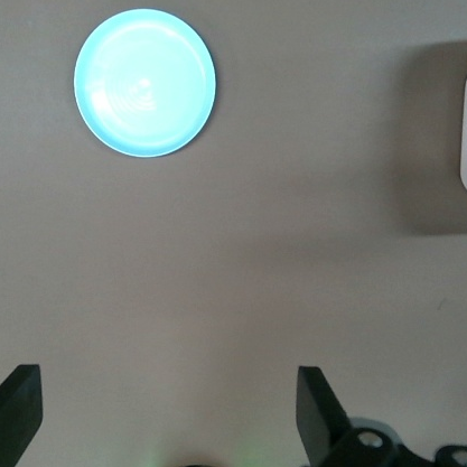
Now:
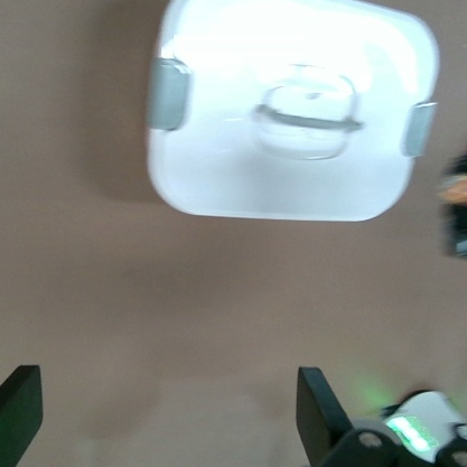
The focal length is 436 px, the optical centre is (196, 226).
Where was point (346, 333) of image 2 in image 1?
out of view
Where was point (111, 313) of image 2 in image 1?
[423, 343]
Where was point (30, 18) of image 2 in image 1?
[348, 85]
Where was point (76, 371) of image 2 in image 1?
[390, 401]
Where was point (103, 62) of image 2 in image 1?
[411, 109]
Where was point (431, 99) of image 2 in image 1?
out of view
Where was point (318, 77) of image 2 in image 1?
out of view
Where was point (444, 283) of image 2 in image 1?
out of view
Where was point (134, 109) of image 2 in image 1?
[442, 146]
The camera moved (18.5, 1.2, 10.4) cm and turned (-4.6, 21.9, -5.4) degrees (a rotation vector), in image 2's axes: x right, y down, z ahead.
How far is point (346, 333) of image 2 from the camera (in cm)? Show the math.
Match in image 1: out of view, so can't triangulate
Depth by eye ≈ 80.9 cm
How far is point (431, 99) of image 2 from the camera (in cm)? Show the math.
Match in image 1: out of view, so can't triangulate
Depth by eye ≈ 70.0 cm
